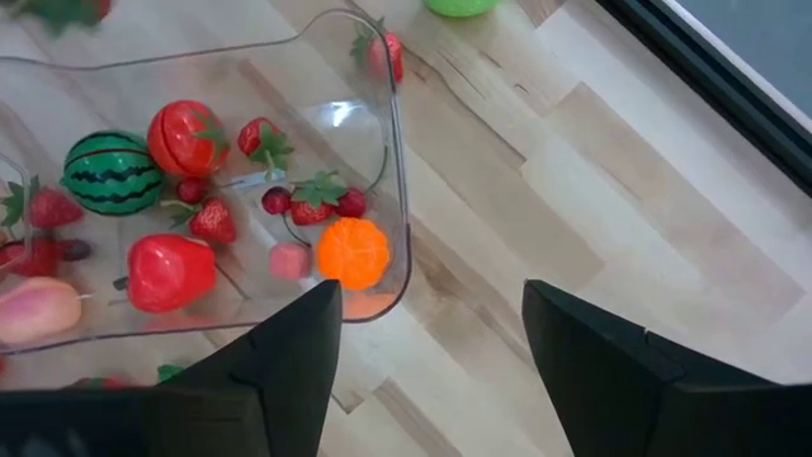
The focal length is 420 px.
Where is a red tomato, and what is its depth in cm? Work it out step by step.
Location: (182, 136)
Opposite edges: (187, 100), (187, 178)
Apparent size = 178 − 100 = 78 px
Actual size ≈ 5.4 cm
Distance = focal length × actual size / apparent size = 420 × 5.4 / 78 = 29.1 cm
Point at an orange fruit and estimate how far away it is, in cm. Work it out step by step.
Location: (352, 251)
Opposite edges: (321, 238), (386, 267)
Apparent size = √((386 − 321)² + (267 − 238)²) = 71 px
Actual size ≈ 4.9 cm
Distance = focal length × actual size / apparent size = 420 × 4.9 / 71 = 29.0 cm
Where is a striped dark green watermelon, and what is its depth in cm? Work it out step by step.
Location: (109, 174)
Opposite edges: (105, 214), (122, 132)
Apparent size = √((122 − 105)² + (214 − 132)²) = 84 px
Actual size ≈ 5.9 cm
Distance = focal length × actual size / apparent size = 420 × 5.9 / 84 = 29.5 cm
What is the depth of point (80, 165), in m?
0.274
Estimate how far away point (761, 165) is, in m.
0.304
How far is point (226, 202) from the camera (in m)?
0.330
